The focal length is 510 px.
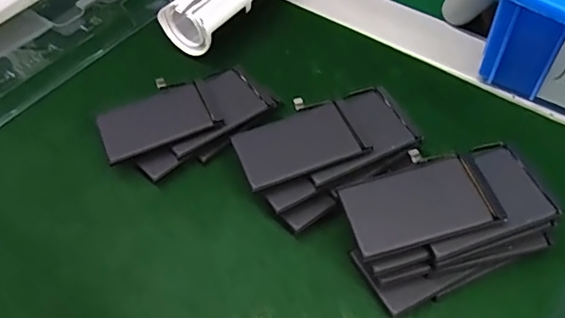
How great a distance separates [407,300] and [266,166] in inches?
3.25

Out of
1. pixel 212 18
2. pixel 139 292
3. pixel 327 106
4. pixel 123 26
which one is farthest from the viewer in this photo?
pixel 123 26

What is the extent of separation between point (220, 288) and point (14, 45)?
0.727 ft

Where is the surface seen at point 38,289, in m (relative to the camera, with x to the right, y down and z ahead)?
(-0.103, 0.055, 0.216)

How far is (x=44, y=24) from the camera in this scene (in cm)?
33.3

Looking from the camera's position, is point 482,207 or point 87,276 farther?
point 87,276

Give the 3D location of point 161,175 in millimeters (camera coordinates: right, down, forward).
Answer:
(-60, 8, 250)

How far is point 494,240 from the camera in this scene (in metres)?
0.201

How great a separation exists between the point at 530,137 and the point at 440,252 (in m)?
0.110

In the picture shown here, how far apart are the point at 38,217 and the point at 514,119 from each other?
0.246 m

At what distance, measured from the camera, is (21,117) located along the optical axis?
28.3 cm

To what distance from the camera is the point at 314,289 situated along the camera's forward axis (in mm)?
217

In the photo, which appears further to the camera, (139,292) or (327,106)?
(327,106)

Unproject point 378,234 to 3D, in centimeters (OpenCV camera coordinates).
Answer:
(3.7, 2.9, 19.6)

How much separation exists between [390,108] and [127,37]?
0.584 ft

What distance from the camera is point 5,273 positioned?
8.68 inches

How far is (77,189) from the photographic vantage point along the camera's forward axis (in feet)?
0.790

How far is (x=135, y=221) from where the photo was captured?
23.8cm

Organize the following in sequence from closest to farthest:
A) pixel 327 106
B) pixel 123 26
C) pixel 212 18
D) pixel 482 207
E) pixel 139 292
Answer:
pixel 482 207 → pixel 139 292 → pixel 327 106 → pixel 212 18 → pixel 123 26

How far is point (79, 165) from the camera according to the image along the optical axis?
0.247 m

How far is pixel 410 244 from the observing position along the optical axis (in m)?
0.195

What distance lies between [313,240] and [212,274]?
0.047 meters

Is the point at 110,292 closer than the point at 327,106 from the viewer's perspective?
Yes
